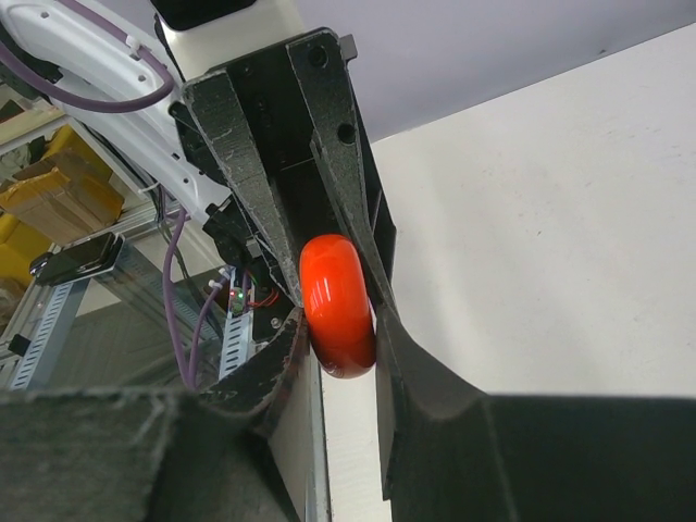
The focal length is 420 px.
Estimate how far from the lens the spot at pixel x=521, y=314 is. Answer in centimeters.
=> Somewhere near 41.8 cm.
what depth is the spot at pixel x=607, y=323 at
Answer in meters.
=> Around 0.383 m.
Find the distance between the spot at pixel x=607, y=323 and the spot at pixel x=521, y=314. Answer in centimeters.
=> roughly 7.4 cm
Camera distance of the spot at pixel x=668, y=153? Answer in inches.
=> About 18.8 in.
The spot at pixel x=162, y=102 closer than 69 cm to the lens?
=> yes
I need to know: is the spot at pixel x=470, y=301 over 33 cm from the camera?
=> yes
